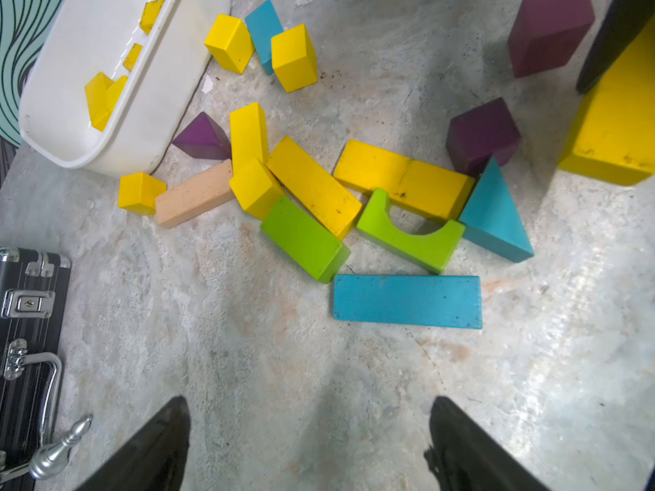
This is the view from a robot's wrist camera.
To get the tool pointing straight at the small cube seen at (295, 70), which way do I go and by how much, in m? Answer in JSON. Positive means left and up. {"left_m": 0.011, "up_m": 0.109}
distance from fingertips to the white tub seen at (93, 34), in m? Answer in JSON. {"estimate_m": 0.430}
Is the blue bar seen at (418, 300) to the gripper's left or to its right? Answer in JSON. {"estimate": "right"}
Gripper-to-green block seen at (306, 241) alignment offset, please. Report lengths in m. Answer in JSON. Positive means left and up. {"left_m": 0.001, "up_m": 0.007}
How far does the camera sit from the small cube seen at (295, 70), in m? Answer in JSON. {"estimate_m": 0.228}
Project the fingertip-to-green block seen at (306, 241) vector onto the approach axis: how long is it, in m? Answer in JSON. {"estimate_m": 0.110}
